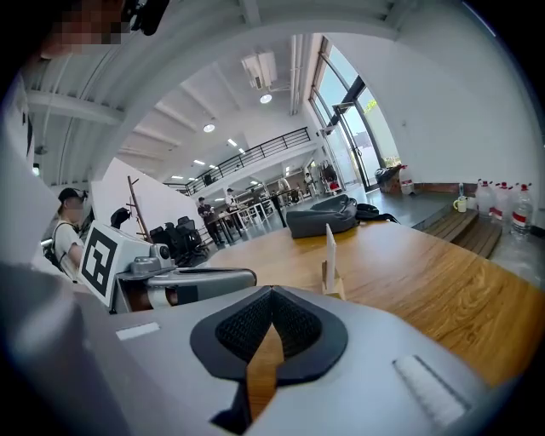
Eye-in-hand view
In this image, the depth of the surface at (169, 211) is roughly 3250 mm.
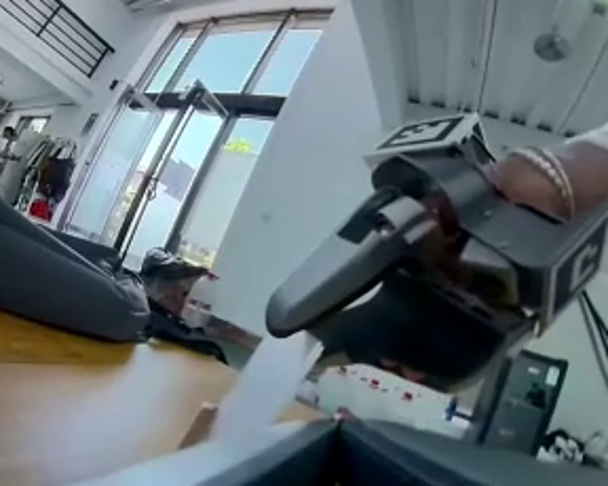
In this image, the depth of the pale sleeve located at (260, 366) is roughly 173 mm.
